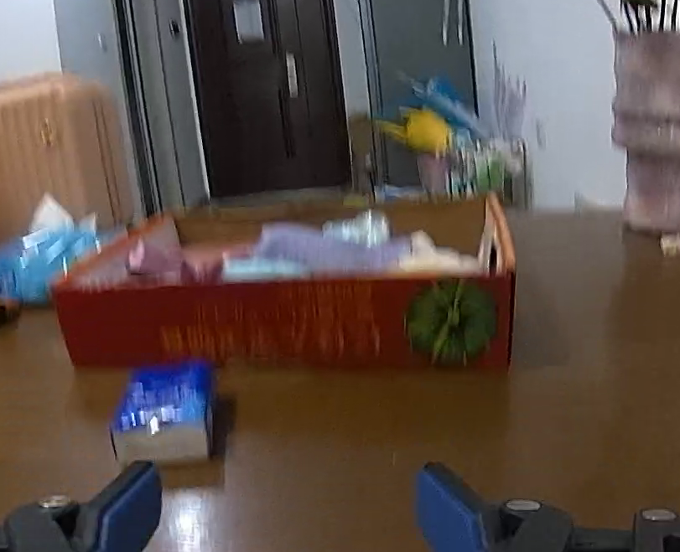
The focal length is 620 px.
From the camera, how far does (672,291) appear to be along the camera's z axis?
50.3 centimetres

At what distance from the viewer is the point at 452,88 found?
2.865 meters

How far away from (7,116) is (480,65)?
2.643m

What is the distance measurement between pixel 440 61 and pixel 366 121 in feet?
5.051

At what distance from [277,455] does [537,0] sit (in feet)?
6.197

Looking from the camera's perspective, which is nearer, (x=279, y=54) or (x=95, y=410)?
(x=95, y=410)

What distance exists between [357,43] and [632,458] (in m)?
4.848

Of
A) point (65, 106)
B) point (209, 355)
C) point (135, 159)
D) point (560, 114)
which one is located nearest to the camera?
point (209, 355)

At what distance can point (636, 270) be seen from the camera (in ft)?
1.852

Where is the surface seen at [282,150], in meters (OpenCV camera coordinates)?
(-0.455, -1.030, 5.023)

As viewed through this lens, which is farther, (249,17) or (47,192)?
(249,17)

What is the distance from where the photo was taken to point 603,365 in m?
0.391

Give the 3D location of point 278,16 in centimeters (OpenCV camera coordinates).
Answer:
(-45.8, -209.6, 470.0)

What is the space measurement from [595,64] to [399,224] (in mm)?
1116

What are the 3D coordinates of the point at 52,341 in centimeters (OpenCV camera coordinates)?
(-25.7, 5.6, 51.6)

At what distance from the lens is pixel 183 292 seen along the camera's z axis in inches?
16.19

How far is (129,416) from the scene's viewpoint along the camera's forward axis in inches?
12.94

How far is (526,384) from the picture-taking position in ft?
1.241

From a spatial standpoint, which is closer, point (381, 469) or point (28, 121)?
point (381, 469)

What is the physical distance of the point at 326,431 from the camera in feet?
1.139

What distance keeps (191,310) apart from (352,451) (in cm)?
15.7

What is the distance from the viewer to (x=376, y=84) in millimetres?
3173

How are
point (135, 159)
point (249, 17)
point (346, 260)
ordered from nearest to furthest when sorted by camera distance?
point (346, 260), point (135, 159), point (249, 17)
